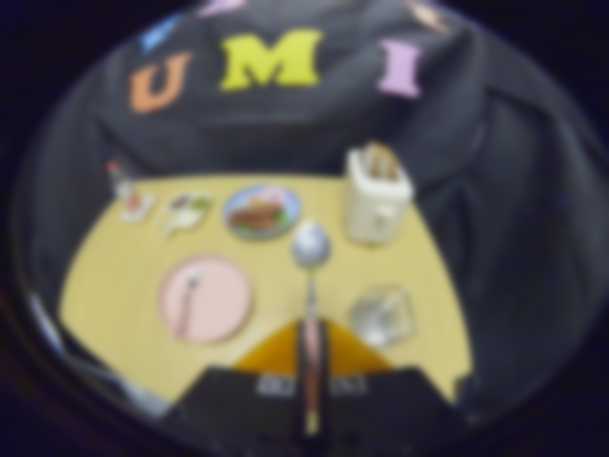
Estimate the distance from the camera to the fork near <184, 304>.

Roughly 31.8 centimeters.

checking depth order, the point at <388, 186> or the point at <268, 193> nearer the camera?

Closer: the point at <388, 186>

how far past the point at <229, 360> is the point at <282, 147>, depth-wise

By about 45.3 centimeters.

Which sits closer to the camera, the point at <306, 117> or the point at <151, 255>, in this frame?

That would be the point at <151, 255>.

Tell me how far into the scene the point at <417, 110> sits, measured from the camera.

Estimated at 55.2 centimeters.

